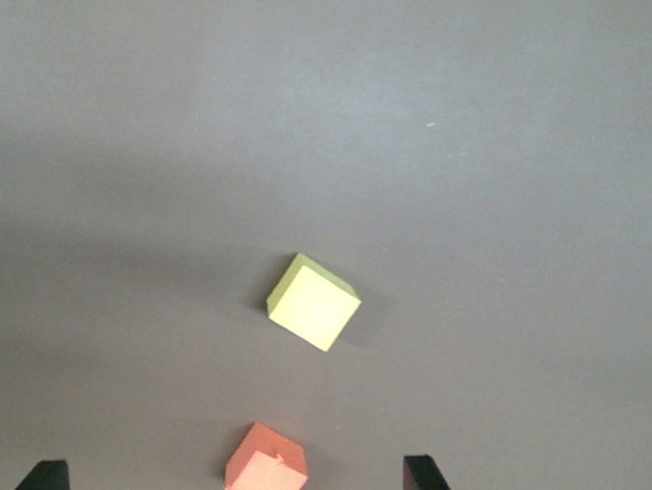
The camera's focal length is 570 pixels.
Seen from the wrist camera, the red block near x=267, y=471 sits off the gripper axis vertically, at 19 cm down.
The approach depth from the fingertips to the red block near x=267, y=471 is about 37 cm.
